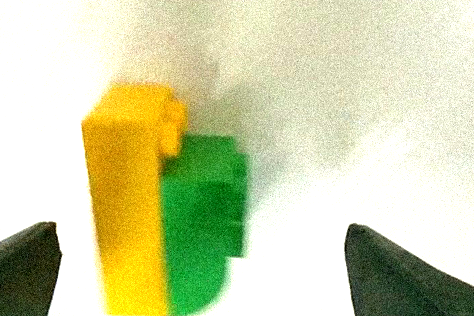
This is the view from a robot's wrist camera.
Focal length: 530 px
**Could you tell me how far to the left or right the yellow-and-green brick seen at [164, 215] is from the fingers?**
Left by 0.4 in

